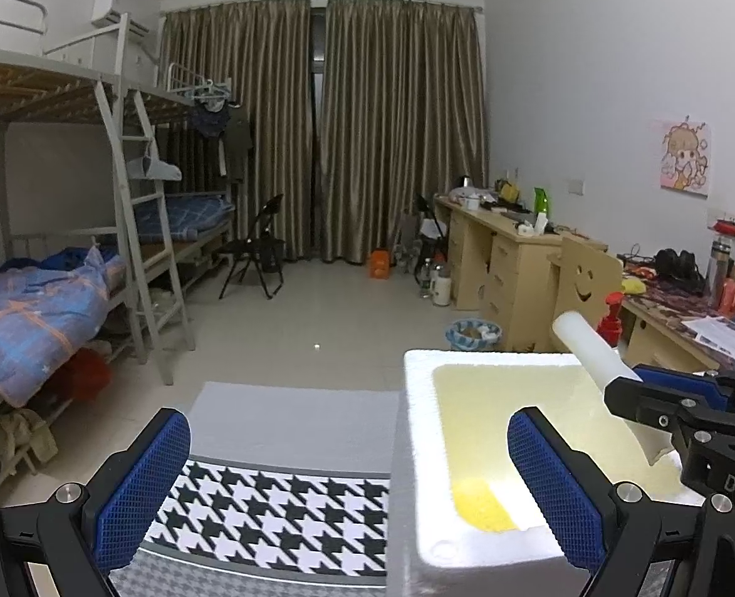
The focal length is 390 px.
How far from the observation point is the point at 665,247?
1278mm

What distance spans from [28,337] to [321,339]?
5.223 ft

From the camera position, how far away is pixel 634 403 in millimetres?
133

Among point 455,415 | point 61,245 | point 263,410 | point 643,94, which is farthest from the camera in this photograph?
point 61,245

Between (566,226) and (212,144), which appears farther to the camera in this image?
(212,144)

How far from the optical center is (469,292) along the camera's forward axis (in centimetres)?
261.2

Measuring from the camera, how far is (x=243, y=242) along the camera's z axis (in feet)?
9.603

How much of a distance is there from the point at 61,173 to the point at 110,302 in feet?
4.620

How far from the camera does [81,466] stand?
1.041m

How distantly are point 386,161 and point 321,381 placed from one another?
2.397m

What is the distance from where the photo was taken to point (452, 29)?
3030 millimetres

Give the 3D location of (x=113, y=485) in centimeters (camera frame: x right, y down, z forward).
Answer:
(-5.5, 4.1, 6.4)

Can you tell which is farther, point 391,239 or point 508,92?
point 391,239

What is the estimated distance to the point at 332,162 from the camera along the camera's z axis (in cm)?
342.0

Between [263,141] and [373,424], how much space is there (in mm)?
3439

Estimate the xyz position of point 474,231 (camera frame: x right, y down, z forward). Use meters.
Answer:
(0.696, -0.434, 2.428)

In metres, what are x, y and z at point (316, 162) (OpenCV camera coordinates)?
(-0.476, -1.300, 3.514)

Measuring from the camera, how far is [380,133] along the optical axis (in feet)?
11.045

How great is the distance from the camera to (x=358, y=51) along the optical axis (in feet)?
10.051

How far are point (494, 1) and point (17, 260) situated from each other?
4.279 meters

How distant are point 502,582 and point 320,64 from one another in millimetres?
3943

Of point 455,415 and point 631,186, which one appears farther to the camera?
point 631,186

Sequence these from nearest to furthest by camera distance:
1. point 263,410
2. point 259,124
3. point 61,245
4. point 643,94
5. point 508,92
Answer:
point 263,410 → point 643,94 → point 61,245 → point 508,92 → point 259,124
